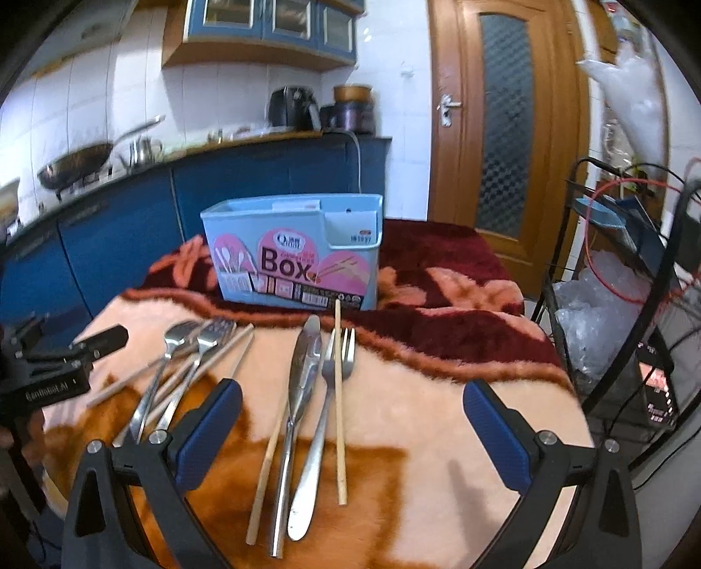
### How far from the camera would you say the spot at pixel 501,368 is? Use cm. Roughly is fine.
Roughly 20 centimeters from the viewpoint.

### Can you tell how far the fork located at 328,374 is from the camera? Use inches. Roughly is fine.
Looks like 8 inches.

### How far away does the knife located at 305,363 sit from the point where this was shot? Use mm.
207 millimeters or so.

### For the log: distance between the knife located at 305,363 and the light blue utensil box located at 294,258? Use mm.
roughly 102 millimeters

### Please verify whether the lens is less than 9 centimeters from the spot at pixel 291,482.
no

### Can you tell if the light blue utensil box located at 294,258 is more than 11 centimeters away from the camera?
yes

